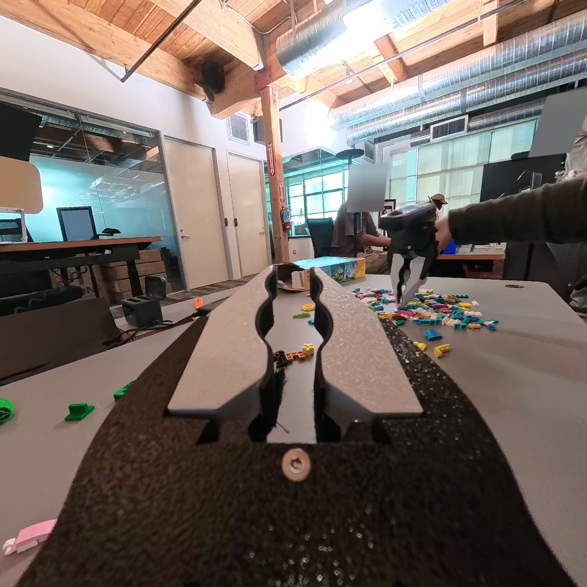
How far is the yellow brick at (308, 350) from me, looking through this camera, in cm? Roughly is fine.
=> Roughly 32 centimeters.
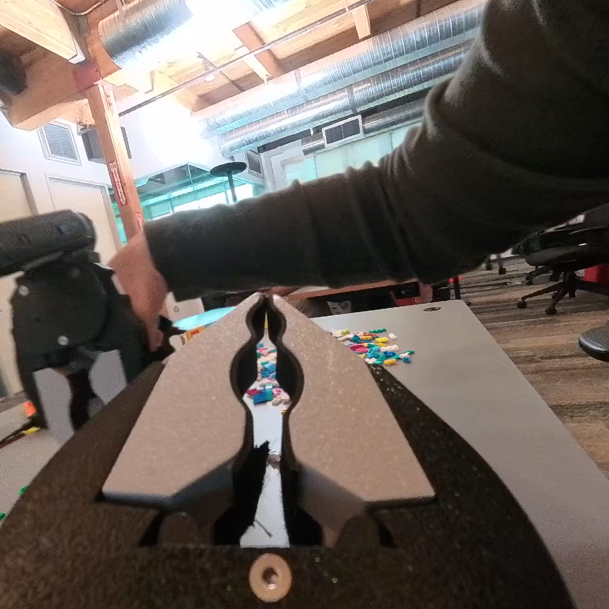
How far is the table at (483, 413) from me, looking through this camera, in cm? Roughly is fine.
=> Roughly 31 centimeters.
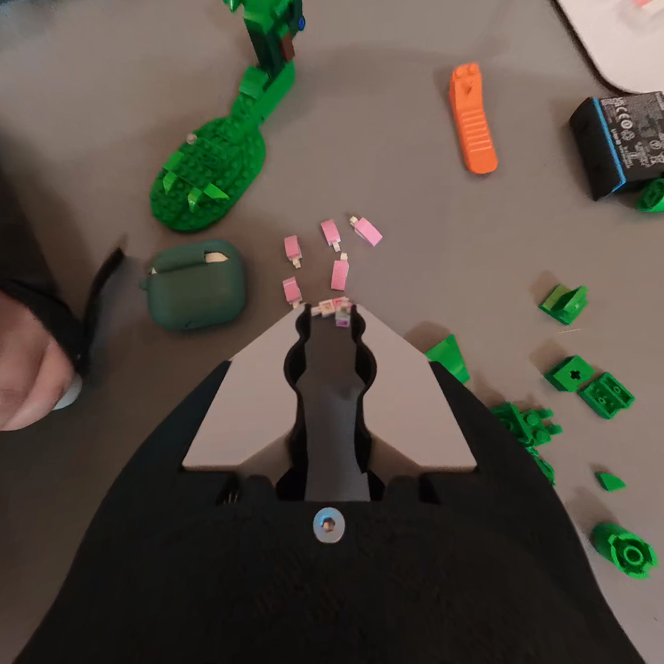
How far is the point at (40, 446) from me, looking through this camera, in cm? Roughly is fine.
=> Roughly 18 centimeters.
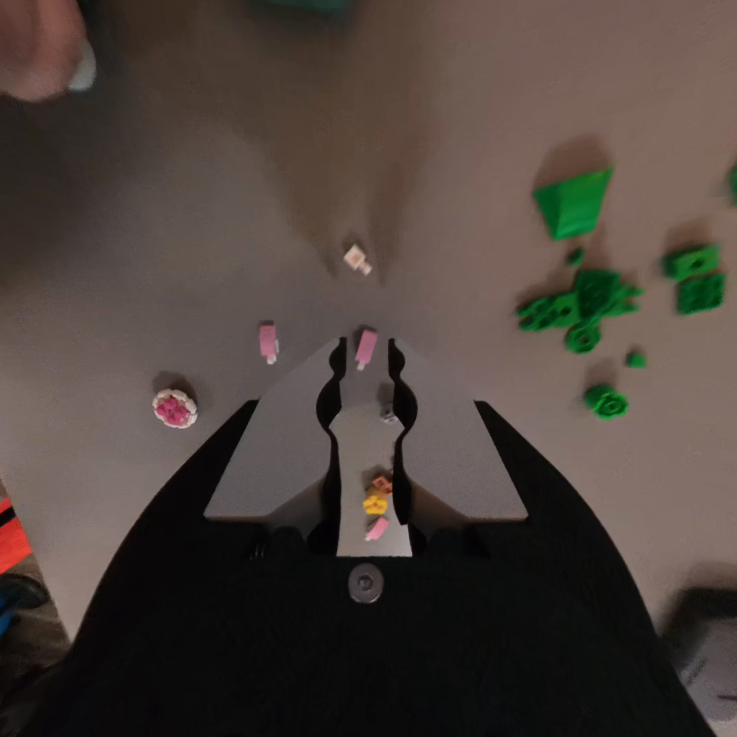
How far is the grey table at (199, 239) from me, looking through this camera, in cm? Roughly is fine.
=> Roughly 16 centimeters.
